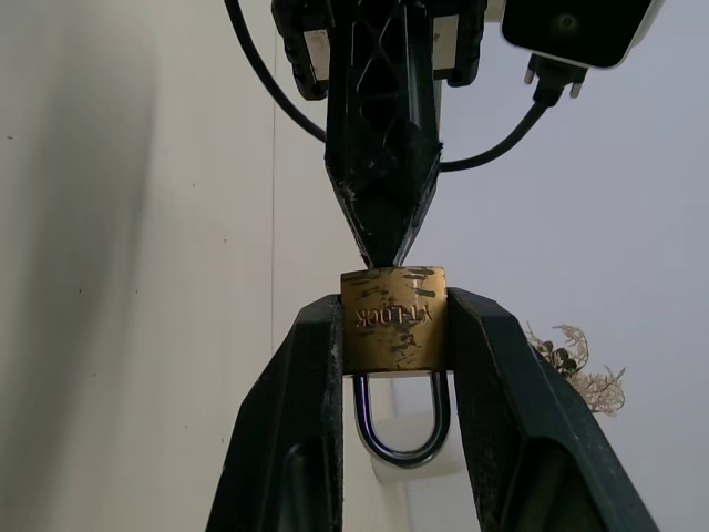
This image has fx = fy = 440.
Which is nearer to the camera, would you say: the point at 65,435 or the point at 214,213?
a) the point at 214,213
b) the point at 65,435
=> b) the point at 65,435
Which is nearer to the camera, would you say: the point at 350,92 or the point at 78,49?
a) the point at 350,92
b) the point at 78,49
=> a) the point at 350,92
Which is nearer to the camera, would you say: the point at 120,186 or the point at 81,447?
a) the point at 120,186
b) the point at 81,447
=> b) the point at 81,447
Tell me how far into the scene the point at 42,258 sits, measured from the camera.
a) 0.283 metres
b) 0.143 metres
=> b) 0.143 metres
How far is it from the point at 350,92 over to the point at 42,258?
a) 0.116 metres
b) 0.067 metres
c) 0.346 metres
d) 0.200 metres
=> a) 0.116 metres
